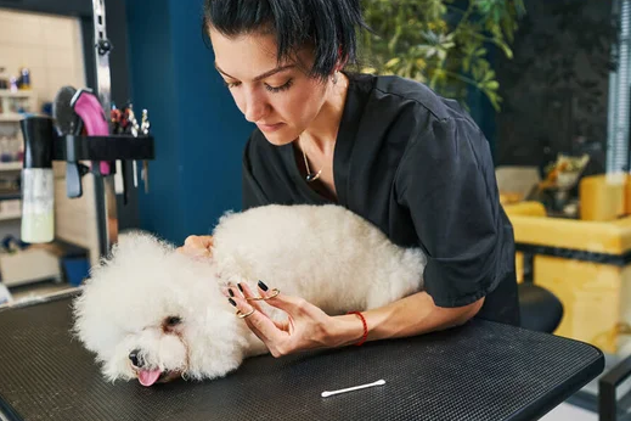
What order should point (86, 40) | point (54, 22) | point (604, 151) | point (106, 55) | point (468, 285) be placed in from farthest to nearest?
point (54, 22) > point (86, 40) > point (604, 151) > point (106, 55) > point (468, 285)

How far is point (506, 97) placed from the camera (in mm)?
2422

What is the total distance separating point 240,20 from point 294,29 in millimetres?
79

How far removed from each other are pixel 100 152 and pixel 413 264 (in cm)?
69

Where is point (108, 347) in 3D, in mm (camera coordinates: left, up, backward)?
(314, -208, -805)

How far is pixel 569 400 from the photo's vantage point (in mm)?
2136

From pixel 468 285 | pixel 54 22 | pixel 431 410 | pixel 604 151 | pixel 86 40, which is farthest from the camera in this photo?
pixel 54 22

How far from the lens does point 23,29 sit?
386cm

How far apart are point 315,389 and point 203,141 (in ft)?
5.79

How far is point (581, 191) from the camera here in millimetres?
2248

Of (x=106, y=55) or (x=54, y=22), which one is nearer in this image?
(x=106, y=55)

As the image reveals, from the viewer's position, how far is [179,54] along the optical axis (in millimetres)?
2244

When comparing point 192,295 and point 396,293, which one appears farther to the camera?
point 396,293

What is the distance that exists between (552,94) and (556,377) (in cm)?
181

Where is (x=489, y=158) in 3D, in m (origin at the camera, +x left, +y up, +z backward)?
(-0.33, 0.10, -0.97)

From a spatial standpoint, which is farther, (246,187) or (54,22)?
(54,22)

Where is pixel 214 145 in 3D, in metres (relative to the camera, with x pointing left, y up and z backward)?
(0.46, 0.30, -2.38)

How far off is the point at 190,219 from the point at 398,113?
1.61 m

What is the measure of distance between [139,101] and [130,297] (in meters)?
1.83

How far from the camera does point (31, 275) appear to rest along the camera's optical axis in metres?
4.01

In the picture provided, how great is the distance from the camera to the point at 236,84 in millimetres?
826

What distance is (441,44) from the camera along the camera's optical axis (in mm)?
2082

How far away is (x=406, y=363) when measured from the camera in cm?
82
